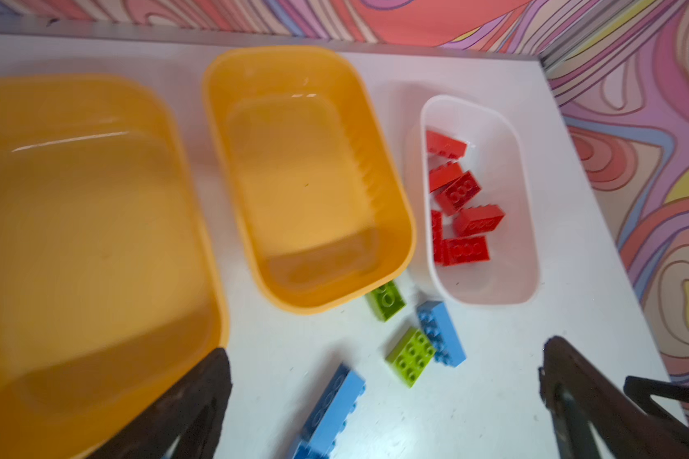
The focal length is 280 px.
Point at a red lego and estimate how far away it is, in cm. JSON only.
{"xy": [477, 219], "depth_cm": 35.8}
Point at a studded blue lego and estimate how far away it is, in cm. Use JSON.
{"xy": [324, 425], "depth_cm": 24.2}
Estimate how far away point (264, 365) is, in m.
0.264
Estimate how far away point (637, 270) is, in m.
0.546
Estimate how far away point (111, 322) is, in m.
0.230
